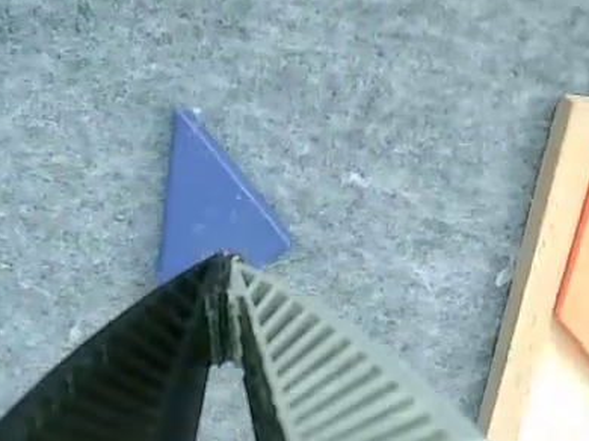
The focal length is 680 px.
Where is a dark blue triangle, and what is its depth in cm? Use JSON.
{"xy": [209, 201], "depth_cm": 17.6}
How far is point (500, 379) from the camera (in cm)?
18.8
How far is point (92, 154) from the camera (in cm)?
17.4
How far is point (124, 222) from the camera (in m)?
0.181
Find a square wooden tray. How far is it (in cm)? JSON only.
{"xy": [523, 296], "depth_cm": 17.9}
